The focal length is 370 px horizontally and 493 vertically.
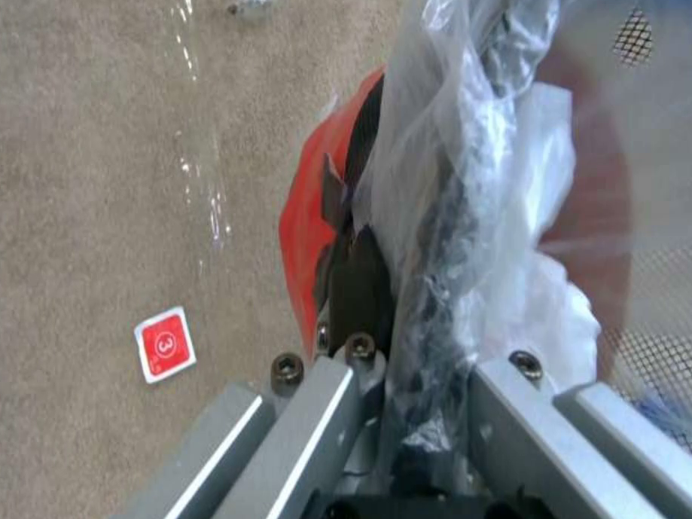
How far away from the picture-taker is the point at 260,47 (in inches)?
18.05

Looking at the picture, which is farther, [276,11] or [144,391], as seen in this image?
[276,11]

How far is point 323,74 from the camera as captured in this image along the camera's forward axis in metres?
0.49

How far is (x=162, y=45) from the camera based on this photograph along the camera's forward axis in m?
0.41

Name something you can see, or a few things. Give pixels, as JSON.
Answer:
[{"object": "crinkly liner", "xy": [464, 181]}]

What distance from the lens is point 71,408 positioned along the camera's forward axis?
0.35 meters

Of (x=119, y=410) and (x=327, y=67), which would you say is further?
(x=327, y=67)

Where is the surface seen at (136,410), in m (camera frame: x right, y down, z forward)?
(-0.215, 0.116, 0.374)

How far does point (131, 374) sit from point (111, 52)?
26.1cm

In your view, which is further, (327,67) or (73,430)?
(327,67)

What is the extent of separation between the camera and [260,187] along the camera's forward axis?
444 mm

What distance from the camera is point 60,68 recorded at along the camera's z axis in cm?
37.4

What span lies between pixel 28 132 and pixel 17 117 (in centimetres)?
1.4

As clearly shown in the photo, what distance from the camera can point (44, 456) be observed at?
1.116ft

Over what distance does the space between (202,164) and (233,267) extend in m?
0.10

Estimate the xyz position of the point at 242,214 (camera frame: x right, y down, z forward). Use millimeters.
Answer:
(-123, -40, 432)

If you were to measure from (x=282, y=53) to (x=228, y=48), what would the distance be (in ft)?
0.22

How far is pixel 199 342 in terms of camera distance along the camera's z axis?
1.321ft
